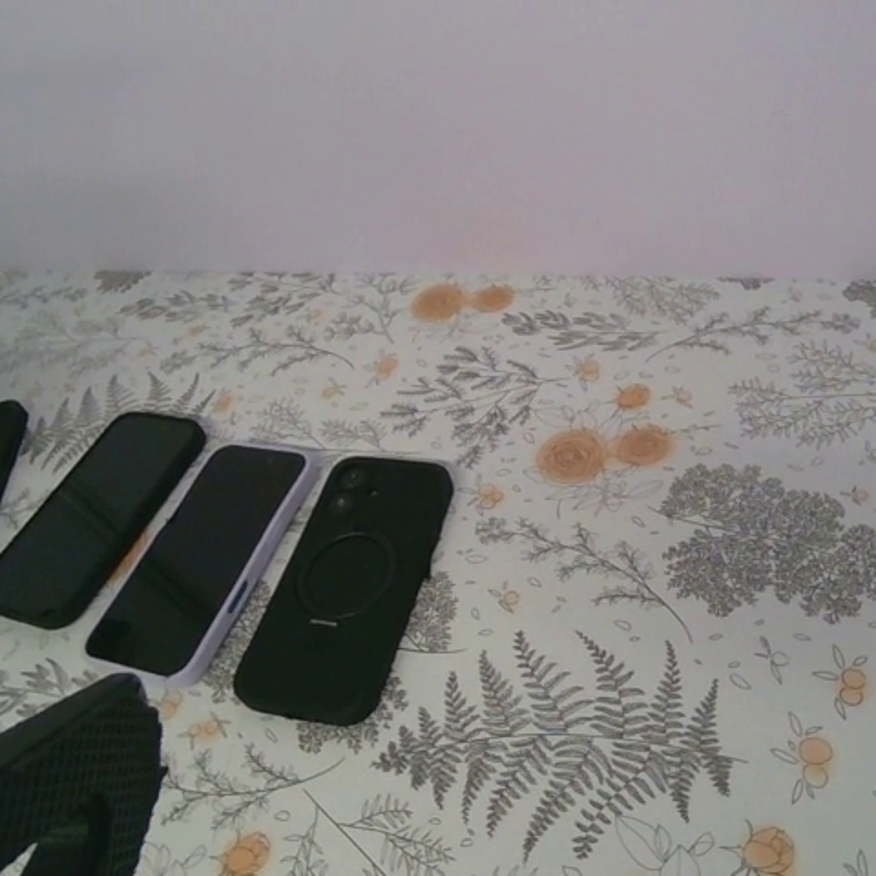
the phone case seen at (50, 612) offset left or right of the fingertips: 10.9in to the left.
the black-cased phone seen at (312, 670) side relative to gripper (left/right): Left.
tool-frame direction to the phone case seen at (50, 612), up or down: Down.
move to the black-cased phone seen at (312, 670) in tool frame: 4.5in to the left, 7.5in down, 8.7in forward.
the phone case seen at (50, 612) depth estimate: 16.9in.
